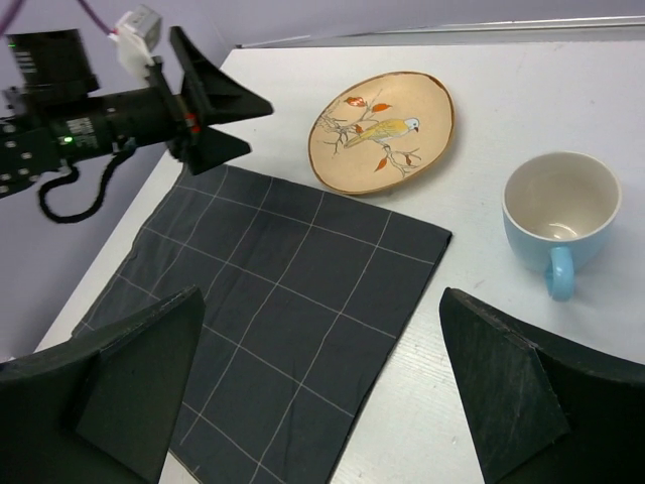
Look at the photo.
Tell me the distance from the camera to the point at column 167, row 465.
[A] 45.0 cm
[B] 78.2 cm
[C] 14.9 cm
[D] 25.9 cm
A
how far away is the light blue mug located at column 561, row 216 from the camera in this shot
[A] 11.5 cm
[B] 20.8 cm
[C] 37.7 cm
C
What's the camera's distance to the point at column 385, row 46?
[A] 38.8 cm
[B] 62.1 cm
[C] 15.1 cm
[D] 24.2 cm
B
